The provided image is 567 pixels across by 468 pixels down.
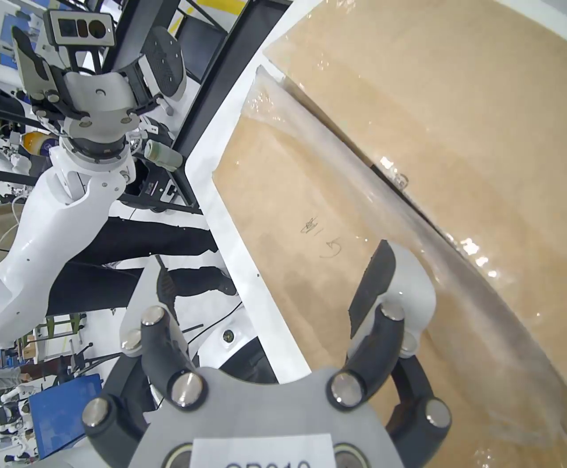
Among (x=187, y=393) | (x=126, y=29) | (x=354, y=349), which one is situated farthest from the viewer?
(x=126, y=29)

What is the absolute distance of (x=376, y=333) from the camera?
0.069 meters

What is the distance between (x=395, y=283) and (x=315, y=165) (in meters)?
0.111

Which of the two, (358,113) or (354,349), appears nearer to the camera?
(354,349)

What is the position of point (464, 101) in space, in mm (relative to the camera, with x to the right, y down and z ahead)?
(104, -72, 107)

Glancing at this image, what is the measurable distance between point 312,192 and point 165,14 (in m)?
0.529

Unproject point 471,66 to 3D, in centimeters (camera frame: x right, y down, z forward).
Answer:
(11.0, -9.4, 10.5)

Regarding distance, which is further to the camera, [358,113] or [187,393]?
[358,113]

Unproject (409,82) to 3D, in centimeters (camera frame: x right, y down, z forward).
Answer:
(8.2, -9.2, 12.2)

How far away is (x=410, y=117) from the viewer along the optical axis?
121 mm

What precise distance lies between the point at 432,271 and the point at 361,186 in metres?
0.066

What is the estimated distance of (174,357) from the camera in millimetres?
65

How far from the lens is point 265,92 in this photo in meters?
0.188

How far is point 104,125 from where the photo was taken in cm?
21.0

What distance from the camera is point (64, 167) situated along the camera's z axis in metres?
0.267

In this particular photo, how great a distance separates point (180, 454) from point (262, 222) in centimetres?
15.7

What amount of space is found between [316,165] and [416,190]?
0.072 metres

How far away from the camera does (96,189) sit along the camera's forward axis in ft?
0.969

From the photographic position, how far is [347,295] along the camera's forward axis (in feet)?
0.474

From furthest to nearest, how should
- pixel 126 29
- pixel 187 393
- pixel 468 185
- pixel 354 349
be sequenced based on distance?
pixel 126 29 → pixel 468 185 → pixel 354 349 → pixel 187 393

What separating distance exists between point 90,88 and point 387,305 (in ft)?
0.955

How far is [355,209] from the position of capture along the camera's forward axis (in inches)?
5.71

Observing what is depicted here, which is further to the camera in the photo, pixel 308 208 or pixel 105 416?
pixel 308 208
